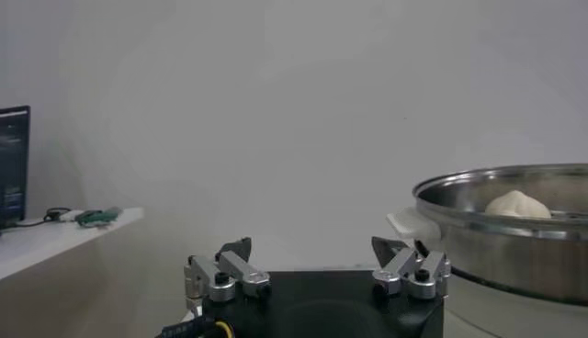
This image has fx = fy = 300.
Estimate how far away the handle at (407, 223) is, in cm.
36.5
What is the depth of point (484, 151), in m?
0.634
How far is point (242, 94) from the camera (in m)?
0.684
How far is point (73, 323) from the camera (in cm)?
82.0
